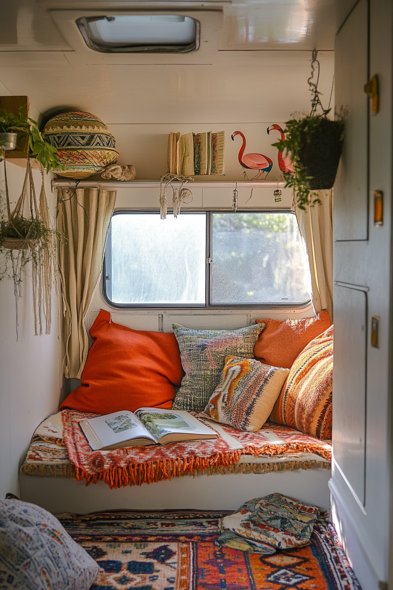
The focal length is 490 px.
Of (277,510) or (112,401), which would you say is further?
(112,401)

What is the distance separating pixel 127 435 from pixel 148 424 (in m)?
0.23

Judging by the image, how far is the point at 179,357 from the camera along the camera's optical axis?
12.0 ft

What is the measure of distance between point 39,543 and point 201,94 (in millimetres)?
2559

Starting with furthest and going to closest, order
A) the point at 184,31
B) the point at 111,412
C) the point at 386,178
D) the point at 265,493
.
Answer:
1. the point at 111,412
2. the point at 265,493
3. the point at 184,31
4. the point at 386,178

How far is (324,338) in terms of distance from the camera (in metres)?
3.33

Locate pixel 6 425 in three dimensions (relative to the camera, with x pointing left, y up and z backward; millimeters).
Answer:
(996, -685, -2564)

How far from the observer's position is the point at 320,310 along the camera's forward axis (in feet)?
11.8

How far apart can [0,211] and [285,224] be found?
2.11m

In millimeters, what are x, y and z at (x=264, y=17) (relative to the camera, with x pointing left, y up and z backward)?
(-282, 1146, -2018)

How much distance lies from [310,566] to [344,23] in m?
2.38

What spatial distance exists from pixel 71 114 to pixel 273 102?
132 centimetres

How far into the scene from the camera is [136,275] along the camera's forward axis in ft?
12.4

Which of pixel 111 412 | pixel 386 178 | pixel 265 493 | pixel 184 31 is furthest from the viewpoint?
pixel 111 412

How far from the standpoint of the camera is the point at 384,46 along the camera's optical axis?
5.24 feet

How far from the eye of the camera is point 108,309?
3.79 metres

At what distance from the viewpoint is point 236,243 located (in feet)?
12.3

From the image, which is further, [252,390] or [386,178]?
[252,390]

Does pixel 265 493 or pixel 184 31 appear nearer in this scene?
pixel 184 31

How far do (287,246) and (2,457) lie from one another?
7.92 feet

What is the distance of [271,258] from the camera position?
12.3 ft

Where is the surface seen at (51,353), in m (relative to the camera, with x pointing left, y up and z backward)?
(1.01, -0.41, -3.41)

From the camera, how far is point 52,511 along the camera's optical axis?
2668mm
